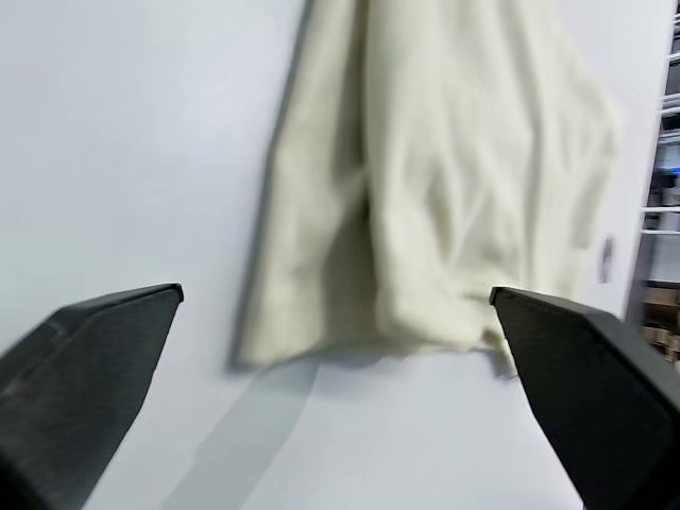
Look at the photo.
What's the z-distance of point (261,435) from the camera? 135 millimetres
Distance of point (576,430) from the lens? 67 millimetres
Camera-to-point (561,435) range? 71 millimetres
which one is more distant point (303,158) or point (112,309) point (303,158)
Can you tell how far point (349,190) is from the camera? 132 millimetres
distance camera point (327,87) 124 millimetres
